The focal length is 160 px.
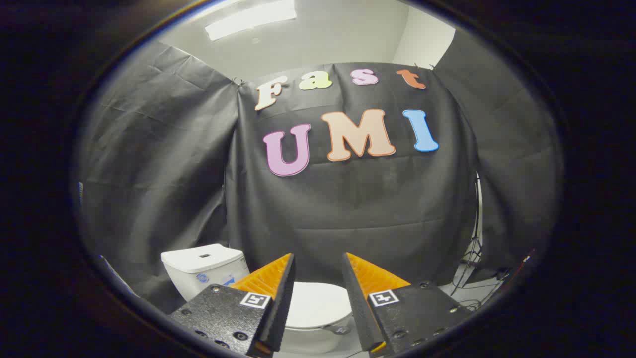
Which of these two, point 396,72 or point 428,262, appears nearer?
point 428,262

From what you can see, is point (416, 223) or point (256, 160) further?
point (256, 160)

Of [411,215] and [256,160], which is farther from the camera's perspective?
[256,160]

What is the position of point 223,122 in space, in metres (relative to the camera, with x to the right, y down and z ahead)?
(-0.635, -0.442, 0.808)

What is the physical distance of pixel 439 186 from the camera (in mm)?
598

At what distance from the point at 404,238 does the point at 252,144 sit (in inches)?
37.04

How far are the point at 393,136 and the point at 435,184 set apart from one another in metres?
0.324

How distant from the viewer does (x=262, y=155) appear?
30.86 inches

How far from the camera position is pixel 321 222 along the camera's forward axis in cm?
67.0

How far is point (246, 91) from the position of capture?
92.7 centimetres

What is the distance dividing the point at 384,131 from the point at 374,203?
390 millimetres

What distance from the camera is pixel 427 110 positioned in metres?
0.658

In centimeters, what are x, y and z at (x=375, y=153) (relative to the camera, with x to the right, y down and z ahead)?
(23.5, -15.1, 67.6)

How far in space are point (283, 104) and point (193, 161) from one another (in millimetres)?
636

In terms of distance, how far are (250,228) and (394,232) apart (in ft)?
2.249

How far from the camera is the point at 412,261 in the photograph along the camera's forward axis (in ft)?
1.882

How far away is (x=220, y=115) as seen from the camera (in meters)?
0.805

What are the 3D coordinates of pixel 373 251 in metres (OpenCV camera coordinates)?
(0.220, 0.340, 0.610)

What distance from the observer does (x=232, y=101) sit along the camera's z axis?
89.6cm

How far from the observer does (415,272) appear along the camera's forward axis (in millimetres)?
561

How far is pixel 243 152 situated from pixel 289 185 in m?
0.372
